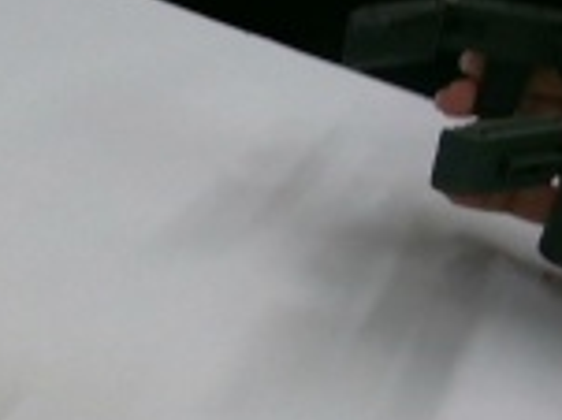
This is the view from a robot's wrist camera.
lens-to-point (351, 302) distance: 14.1 inches
point (191, 61) depth (from camera): 20.0 inches
depth reading for point (284, 221): 15.5 inches
estimated depth of point (366, 53): 13.8 inches
Euclidean distance point (351, 302) to point (284, 221): 2.2 inches
closest between point (5, 247) and point (39, 139): point (5, 247)
point (321, 358) depth (from camera): 12.7 inches
